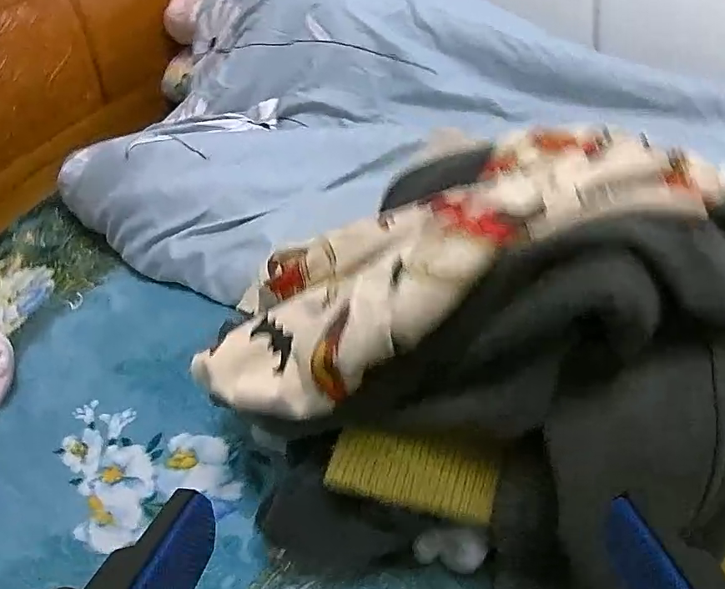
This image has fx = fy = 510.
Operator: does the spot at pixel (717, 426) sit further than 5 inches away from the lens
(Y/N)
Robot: Y.
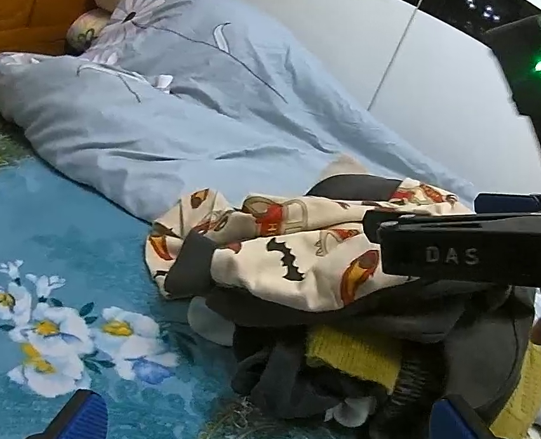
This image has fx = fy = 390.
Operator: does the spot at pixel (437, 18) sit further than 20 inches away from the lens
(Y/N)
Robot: Y.
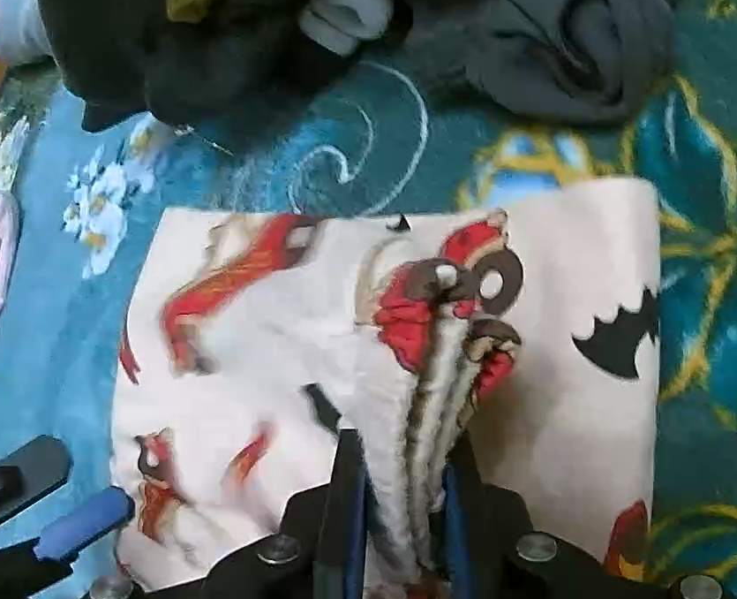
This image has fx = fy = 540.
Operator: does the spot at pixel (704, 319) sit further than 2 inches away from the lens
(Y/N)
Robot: Y.
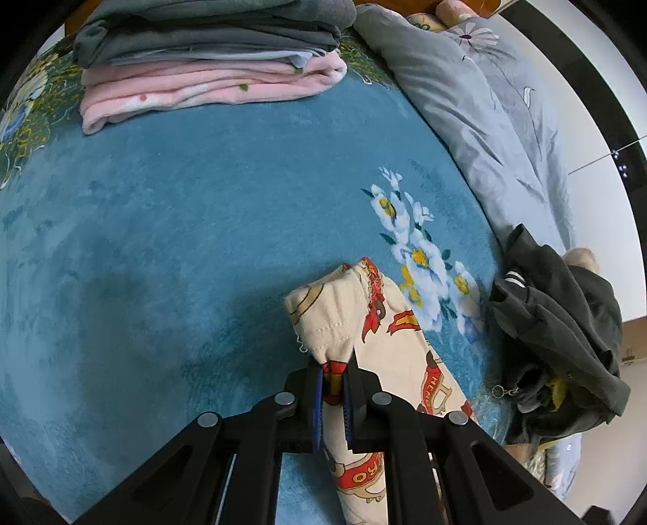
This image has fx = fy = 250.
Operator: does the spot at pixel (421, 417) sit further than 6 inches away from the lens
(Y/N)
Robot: N.
